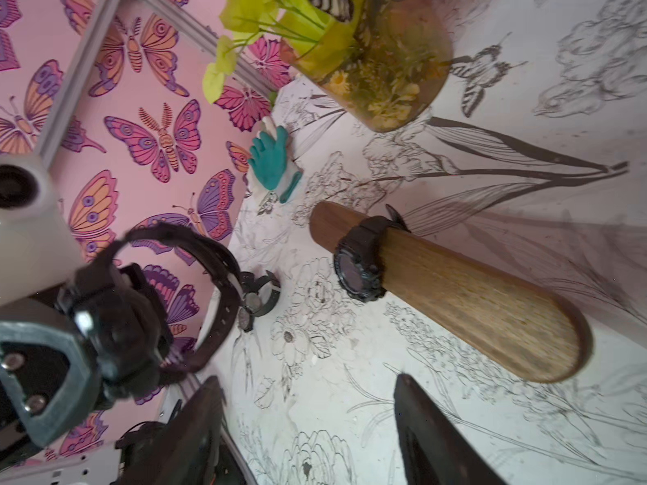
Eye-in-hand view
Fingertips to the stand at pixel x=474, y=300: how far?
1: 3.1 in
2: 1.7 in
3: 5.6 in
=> 3
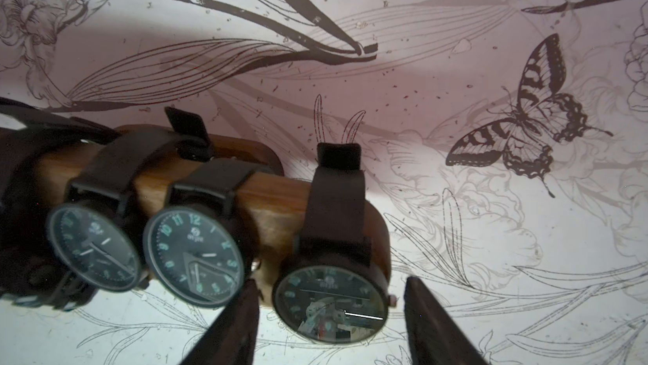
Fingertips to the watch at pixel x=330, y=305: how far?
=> 0.2 in
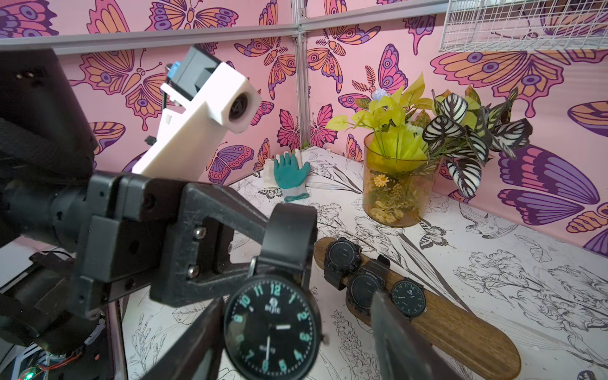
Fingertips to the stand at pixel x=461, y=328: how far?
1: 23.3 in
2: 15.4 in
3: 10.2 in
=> 3
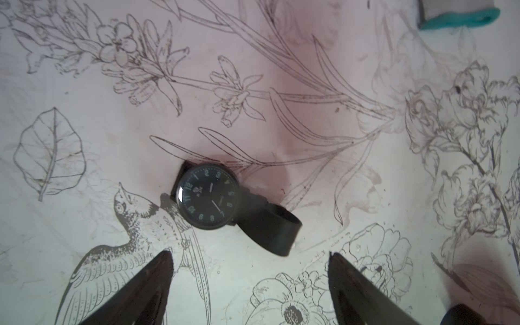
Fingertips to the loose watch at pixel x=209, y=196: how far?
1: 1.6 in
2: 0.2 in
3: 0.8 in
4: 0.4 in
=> 1
